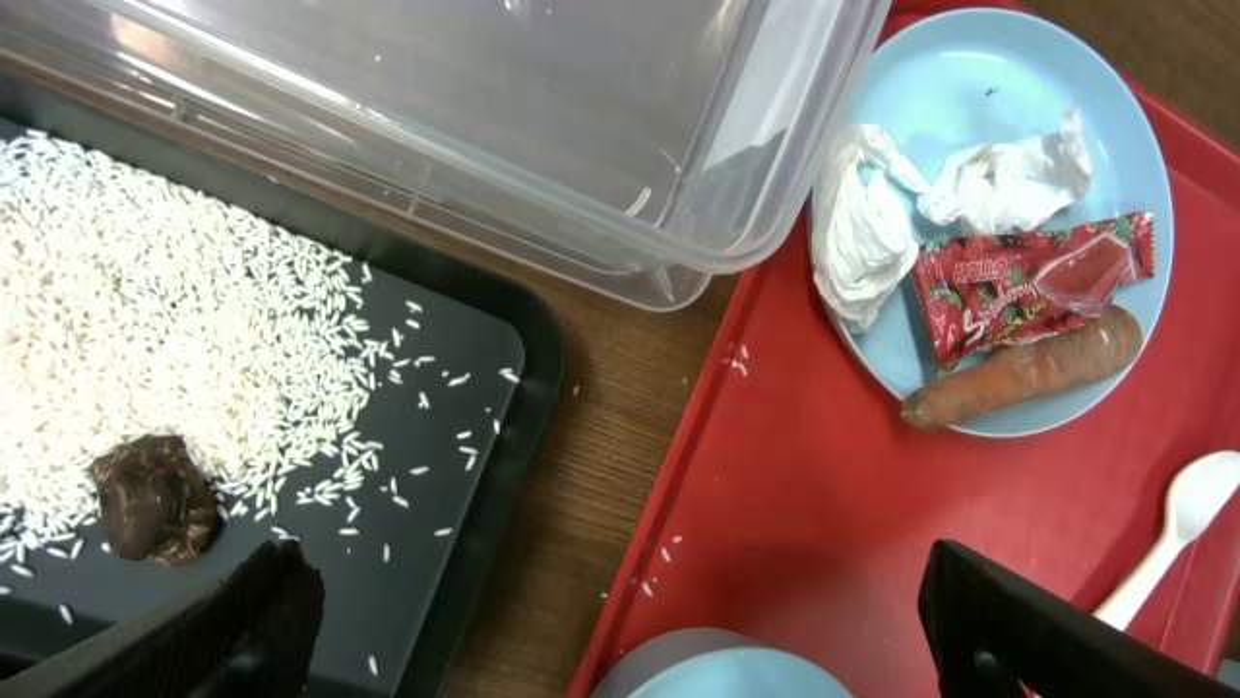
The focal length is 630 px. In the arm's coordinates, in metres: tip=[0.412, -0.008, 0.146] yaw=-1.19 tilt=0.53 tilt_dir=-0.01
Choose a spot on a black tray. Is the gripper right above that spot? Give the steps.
Black tray: pixel (475, 495)
Going straight down, the gripper lands at: (538, 458)
Offset right in the picture ≈ -0.022 m
Offset up in the picture ≈ -0.016 m
Picture right, in the arm's axes = (cos(yaw), sin(yaw)) = (cos(-1.19), sin(-1.19)) = (0.372, -0.928)
Picture up, in the arm's axes = (-sin(yaw), cos(yaw)) = (0.928, 0.372)
Move = offset right × picture right + offset up × picture up = -0.022 × (0.372, -0.928) + (-0.016) × (0.928, 0.372) = (-0.023, 0.014) m
Target = tip + move = (0.412, -0.008) + (-0.023, 0.014) = (0.389, 0.006) m
Length of the move = √((-0.023)² + 0.014²) = 0.027 m
Lined up (within 0.02 m)? 0.027 ≥ 0.02, so no
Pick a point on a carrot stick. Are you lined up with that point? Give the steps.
Carrot stick: pixel (1027, 369)
Going straight down, the gripper lands at: (538, 458)
Offset right in the picture ≈ 0.195 m
Offset up in the picture ≈ 0.033 m
Picture right, in the arm's axes = (cos(yaw), sin(yaw)) = (cos(-1.19), sin(-1.19)) = (0.372, -0.928)
Picture up, in the arm's axes = (-sin(yaw), cos(yaw)) = (0.928, 0.372)
Move = offset right × picture right + offset up × picture up = 0.195 × (0.372, -0.928) + 0.033 × (0.928, 0.372) = (0.103, -0.169) m
Target = tip + move = (0.412, -0.008) + (0.103, -0.169) = (0.515, -0.177) m
Length of the move = √(0.103² + (-0.169)²) = 0.198 m
Lined up (within 0.02 m)? 0.198 ≥ 0.02, so no
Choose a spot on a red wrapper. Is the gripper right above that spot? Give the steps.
Red wrapper: pixel (1027, 282)
Going straight down, the gripper lands at: (538, 458)
Offset right in the picture ≈ 0.204 m
Offset up in the picture ≈ 0.070 m
Picture right, in the arm's axes = (cos(yaw), sin(yaw)) = (cos(-1.19), sin(-1.19)) = (0.372, -0.928)
Picture up, in the arm's axes = (-sin(yaw), cos(yaw)) = (0.928, 0.372)
Move = offset right × picture right + offset up × picture up = 0.204 × (0.372, -0.928) + 0.070 × (0.928, 0.372) = (0.141, -0.163) m
Target = tip + move = (0.412, -0.008) + (0.141, -0.163) = (0.553, -0.171) m
Length of the move = √(0.141² + (-0.163)²) = 0.216 m
Lined up (within 0.02 m)? 0.216 ≥ 0.02, so no
